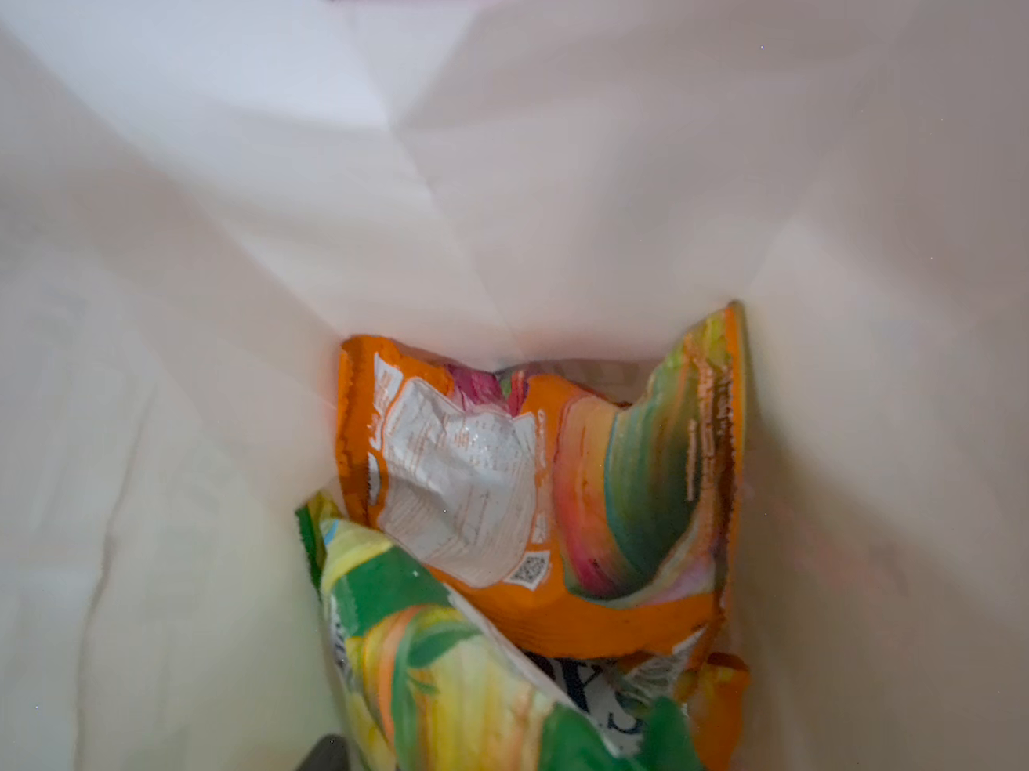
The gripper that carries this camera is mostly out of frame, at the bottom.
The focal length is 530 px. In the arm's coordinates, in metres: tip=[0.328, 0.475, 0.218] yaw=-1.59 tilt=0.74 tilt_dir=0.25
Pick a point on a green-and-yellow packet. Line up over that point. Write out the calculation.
Green-and-yellow packet: at (481, 726)
Spot straight below the gripper: (482, 762)
Gap right in the picture ~ 0.004 m
Gap up in the picture ~ 0.008 m
Picture right, in the arm's axes = (cos(yaw), sin(yaw)) = (cos(-1.59), sin(-1.59)) = (-0.019, -1.000)
Picture up, in the arm's axes = (-sin(yaw), cos(yaw)) = (1.000, -0.019)
Move = gap right * picture right + gap up * picture up = 0.004 * (-0.019, -1.000) + 0.008 * (1.000, -0.019) = (0.008, -0.004) m
New position = tip + move = (0.328, 0.475) + (0.008, -0.004) = (0.336, 0.471) m
Distance to move = sqrt(0.008**2 + (-0.004)**2) = 0.009 m
Lined up before the move (within 0.02 m)? 0.009 < 0.02, so yes
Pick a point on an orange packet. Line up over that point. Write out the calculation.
Orange packet: at (539, 500)
Spot straight below the gripper: (482, 762)
Gap right in the picture ~ 0.005 m
Gap up in the picture ~ 0.054 m
Picture right, in the arm's axes = (cos(yaw), sin(yaw)) = (cos(-1.59), sin(-1.59)) = (-0.019, -1.000)
Picture up, in the arm's axes = (-sin(yaw), cos(yaw)) = (1.000, -0.019)
Move = gap right * picture right + gap up * picture up = 0.005 * (-0.019, -1.000) + 0.054 * (1.000, -0.019) = (0.054, -0.006) m
New position = tip + move = (0.328, 0.475) + (0.054, -0.006) = (0.382, 0.469) m
Distance to move = sqrt(0.054**2 + (-0.006)**2) = 0.054 m
Lined up before the move (within 0.02 m)? 0.054 >= 0.02, so no
